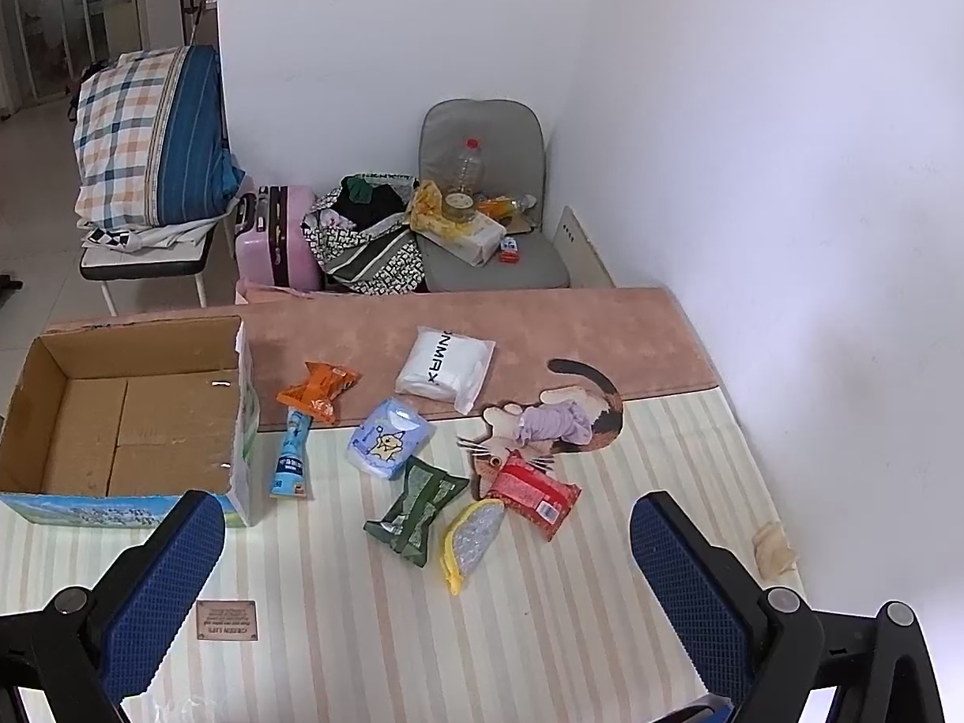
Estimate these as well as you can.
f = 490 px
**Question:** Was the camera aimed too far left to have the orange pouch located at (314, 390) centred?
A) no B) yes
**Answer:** A

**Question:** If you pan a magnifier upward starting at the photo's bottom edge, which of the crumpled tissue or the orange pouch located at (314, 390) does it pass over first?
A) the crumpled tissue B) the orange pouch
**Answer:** A

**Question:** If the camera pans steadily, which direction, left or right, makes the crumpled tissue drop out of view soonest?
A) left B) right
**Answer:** A

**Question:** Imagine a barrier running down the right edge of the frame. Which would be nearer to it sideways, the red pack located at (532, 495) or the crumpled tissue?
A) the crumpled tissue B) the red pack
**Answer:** A

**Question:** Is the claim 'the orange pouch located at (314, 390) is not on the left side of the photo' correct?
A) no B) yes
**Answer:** A

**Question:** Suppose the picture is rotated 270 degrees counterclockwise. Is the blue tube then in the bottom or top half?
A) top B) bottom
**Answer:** A

